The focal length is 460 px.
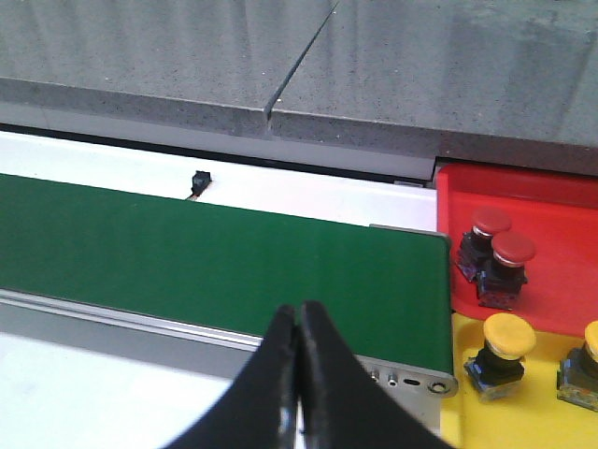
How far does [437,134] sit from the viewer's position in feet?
1.84

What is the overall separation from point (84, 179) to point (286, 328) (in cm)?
62.7

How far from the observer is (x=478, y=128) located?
1.825 ft

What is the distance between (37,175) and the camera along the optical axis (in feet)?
2.14

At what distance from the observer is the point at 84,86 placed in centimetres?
65.0

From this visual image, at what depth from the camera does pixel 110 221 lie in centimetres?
46.9

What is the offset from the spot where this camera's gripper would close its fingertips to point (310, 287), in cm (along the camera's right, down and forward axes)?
(1.0, 3.2, 28.3)

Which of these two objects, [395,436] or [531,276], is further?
[531,276]

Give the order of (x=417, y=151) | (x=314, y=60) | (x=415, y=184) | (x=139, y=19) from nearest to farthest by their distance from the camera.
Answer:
(x=417, y=151)
(x=415, y=184)
(x=314, y=60)
(x=139, y=19)

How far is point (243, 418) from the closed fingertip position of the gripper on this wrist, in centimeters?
5.0

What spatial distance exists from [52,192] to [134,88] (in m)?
0.21

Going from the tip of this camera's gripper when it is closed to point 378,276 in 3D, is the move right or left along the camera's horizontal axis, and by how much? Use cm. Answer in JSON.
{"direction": "right", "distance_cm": 7.1}

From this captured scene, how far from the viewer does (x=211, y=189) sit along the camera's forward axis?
2.046 feet

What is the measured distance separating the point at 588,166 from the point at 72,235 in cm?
57.1

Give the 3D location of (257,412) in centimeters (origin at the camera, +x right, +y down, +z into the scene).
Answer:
(-0.6, 3.0, 6.9)

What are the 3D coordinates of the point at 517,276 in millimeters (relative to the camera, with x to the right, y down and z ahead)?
(207, 59, 435)

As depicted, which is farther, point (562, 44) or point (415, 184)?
point (562, 44)

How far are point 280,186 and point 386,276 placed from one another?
0.26 metres

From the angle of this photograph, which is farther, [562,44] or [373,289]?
[562,44]

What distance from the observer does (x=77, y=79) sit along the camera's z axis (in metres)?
0.67

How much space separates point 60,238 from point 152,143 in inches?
10.95

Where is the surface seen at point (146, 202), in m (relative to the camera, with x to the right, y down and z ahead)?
(-0.159, -0.012, 0.490)

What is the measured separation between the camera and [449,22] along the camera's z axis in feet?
2.83

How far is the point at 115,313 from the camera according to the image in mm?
384

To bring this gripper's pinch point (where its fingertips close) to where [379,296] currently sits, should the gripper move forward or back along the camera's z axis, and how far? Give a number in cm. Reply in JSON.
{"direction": "forward", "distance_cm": 27.5}

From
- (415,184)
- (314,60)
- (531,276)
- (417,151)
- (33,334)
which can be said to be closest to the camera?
(33,334)

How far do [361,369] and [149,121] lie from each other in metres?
0.63
